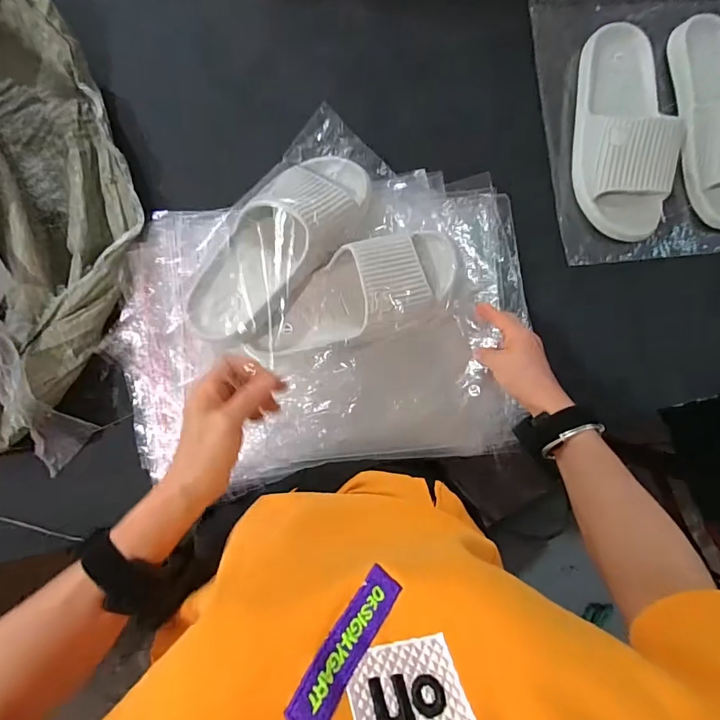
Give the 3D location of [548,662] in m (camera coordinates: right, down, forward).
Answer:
(0.070, 0.112, 0.162)

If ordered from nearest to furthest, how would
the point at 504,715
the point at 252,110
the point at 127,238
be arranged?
1. the point at 504,715
2. the point at 127,238
3. the point at 252,110

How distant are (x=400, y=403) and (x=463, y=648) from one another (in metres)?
0.339

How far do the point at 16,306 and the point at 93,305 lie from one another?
3.17 inches

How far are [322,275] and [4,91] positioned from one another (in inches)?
17.90

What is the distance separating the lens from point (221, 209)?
0.531 metres

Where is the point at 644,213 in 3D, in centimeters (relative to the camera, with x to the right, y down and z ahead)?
(36.8, -19.0, 57.2)

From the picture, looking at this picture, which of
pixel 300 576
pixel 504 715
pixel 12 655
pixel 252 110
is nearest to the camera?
pixel 504 715

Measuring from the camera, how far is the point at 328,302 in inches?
19.95

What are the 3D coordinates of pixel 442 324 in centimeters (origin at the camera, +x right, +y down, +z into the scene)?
(9.4, -4.0, 50.4)

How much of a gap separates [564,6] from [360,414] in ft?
2.045

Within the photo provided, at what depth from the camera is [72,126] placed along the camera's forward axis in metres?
0.530

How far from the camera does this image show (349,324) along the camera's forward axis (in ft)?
1.670

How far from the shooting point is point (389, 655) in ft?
0.559

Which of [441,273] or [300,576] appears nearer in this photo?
[300,576]

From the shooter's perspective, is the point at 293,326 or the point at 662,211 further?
the point at 662,211

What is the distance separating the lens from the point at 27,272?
1.585 feet

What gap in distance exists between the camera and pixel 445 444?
51.0 centimetres

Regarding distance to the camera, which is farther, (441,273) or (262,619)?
(441,273)

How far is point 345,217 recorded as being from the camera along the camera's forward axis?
49.8 cm

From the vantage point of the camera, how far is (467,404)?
51.5 cm

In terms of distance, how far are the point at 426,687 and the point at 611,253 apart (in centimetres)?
57.7

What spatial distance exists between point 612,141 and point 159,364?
604 mm
